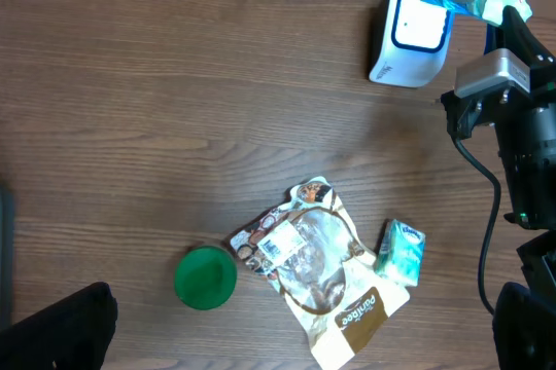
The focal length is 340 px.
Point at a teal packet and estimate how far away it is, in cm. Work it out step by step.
Position in the image: (404, 241)
Endpoints: (394, 280), (409, 227)
Size in pixels = √((409 − 394)² + (280 − 227)²) = 55 px
True size ≈ 7.3 cm
Distance from the camera = focal length × true size / size in pixels = 340 × 7.3 / 55 = 45.1 cm
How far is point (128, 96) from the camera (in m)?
0.44
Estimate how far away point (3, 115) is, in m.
0.42
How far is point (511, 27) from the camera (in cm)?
30.4
